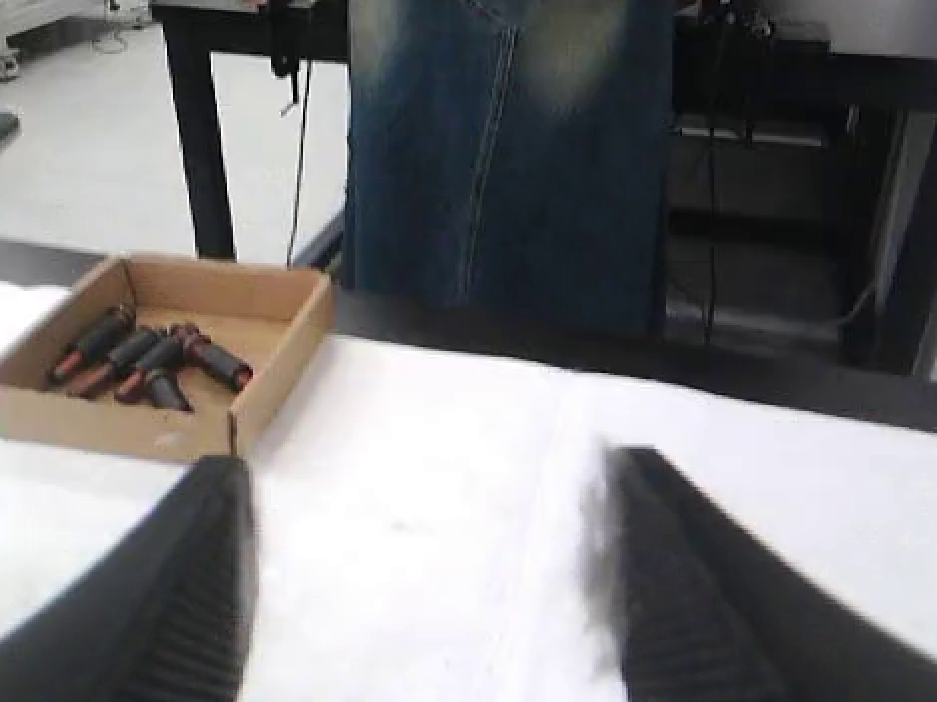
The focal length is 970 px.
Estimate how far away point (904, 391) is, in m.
0.58
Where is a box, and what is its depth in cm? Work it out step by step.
Location: (84, 405)
Edges: (11, 345), (303, 371)
Size in pixels = √((303 - 11)² + (371 - 345)²) = 293 px
True size ≈ 16.8 cm
Depth = focal length × true size / size in pixels = 970 × 16.8 / 293 = 55.6 cm
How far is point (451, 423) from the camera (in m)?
0.56
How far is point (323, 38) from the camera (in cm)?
145.1
